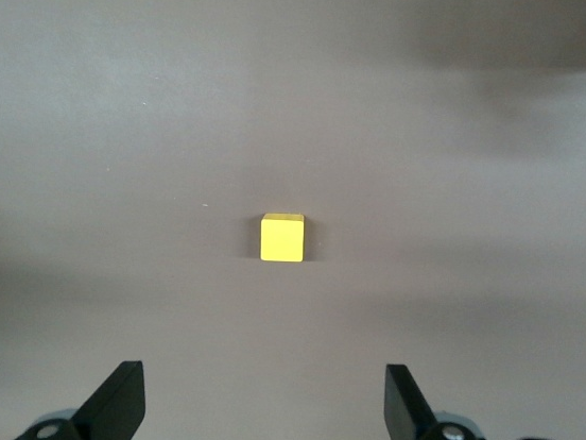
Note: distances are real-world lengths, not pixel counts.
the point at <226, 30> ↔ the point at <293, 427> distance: 53.1 cm.
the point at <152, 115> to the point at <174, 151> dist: 5.1 cm.
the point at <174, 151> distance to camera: 51.4 cm.
